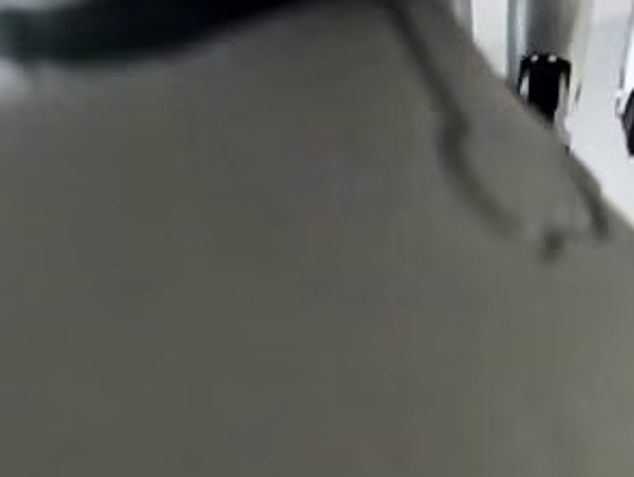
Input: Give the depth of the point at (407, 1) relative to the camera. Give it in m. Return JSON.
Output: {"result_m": 0.071}
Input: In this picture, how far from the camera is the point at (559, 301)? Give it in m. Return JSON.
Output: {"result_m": 0.059}
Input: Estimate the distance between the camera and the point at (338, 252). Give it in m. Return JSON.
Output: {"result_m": 0.055}
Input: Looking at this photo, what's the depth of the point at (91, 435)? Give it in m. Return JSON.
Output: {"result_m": 0.041}
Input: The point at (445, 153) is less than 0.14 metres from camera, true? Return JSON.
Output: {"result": true}
